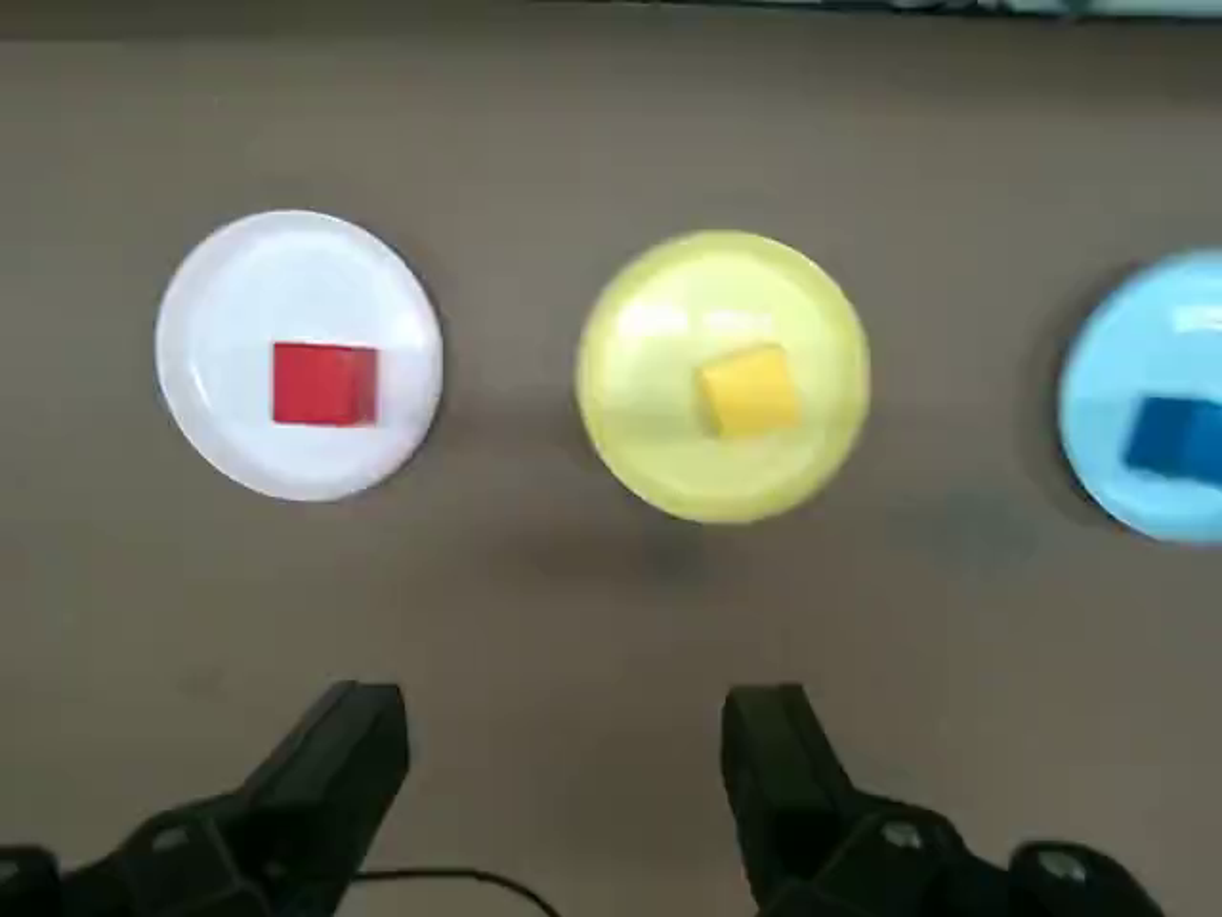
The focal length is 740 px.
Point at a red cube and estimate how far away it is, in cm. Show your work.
Position in the image: (321, 381)
Endpoints: (274, 382), (375, 387)
Apparent size = √((375 − 274)² + (387 − 382)²) = 101 px
Physical size ≈ 5.9 cm
Distance from the camera = focal length × physical size ÷ apparent size = 740 × 5.9 ÷ 101 = 43.2 cm
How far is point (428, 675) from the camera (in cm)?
52.3
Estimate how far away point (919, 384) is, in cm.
49.1
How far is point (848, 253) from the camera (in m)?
0.479
